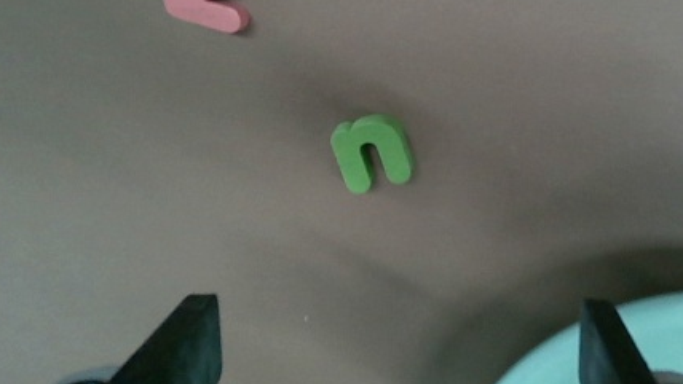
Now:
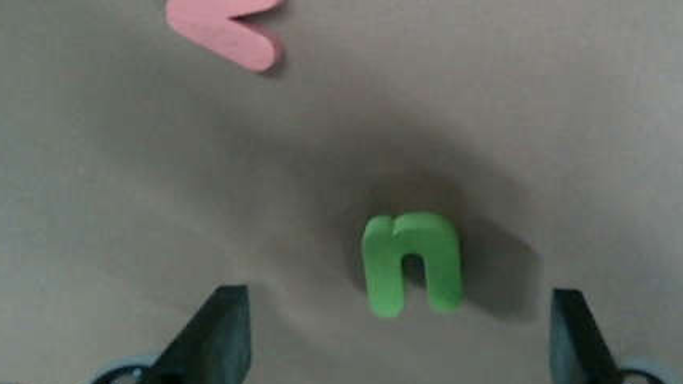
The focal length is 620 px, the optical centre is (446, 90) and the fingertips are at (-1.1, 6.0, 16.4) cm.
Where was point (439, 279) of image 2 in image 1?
[391, 159]
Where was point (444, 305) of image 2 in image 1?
[398, 176]
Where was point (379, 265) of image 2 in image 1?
[346, 155]
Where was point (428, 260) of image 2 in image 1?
[380, 146]
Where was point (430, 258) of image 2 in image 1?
[381, 145]
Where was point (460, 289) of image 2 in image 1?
[409, 166]
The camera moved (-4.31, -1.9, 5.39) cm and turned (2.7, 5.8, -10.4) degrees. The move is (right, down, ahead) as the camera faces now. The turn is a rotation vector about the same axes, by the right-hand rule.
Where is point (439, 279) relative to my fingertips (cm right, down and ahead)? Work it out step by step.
In image 1: (391, 159)
Lens distortion: small
Without the rotation = (391, 159) rotated by (-2.7, -5.8, 10.4) degrees = (312, 173)
Shift in x = 312 - 439 = -127 px
Pixels from centre = 312 - 446 = -134 px
Depth = (focal length * move right - pixels from centre * move ahead) / shift = (620 * (-4.31) - (-134) * 5.39) / (-127) = (-2672.2 - (-722.26)) / (-127) = -1949.94 / (-127) = 15.4 cm
Right of the camera = (x - centre x) * depth / focal length = (439 - 446) * 15.4 / 620 = -0.2 cm
Down from the camera = (y - centre y) * depth / focal length = (279 - 90) * 15.4 / 620 = 4.7 cm
Offset = (right, down, depth) - fingertips = (-0.2, 4.7, 15.4) - (-1.1, 6.0, 16.4) = (0.9, -1.3, -1.0) cm
Would the fingertips close on that exact spot? maybe
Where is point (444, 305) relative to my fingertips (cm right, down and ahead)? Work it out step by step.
In image 1: (398, 176)
Lens distortion: small
Without the rotation = (398, 176) rotated by (-2.7, -5.8, 10.4) degrees = (316, 191)
Shift in x = 316 - 444 = -128 px
Pixels from centre = 316 - 446 = -130 px
Depth = (focal length * move right - pixels from centre * move ahead) / shift = (620 * (-4.31) - (-130) * 5.39) / (-128) = (-2672.2 - (-700.7)) / (-128) = -1971.5 / (-128) = 15.4 cm
Right of the camera = (x - centre x) * depth / focal length = (444 - 446) * 15.4 / 620 = 0.0 cm
Down from the camera = (y - centre y) * depth / focal length = (305 - 90) * 15.4 / 620 = 5.3 cm
Offset = (right, down, depth) - fingertips = (0.0, 5.3, 15.4) - (-1.1, 6.0, 16.4) = (1.1, -0.7, -1.0) cm
Would the fingertips close on that exact spot? yes
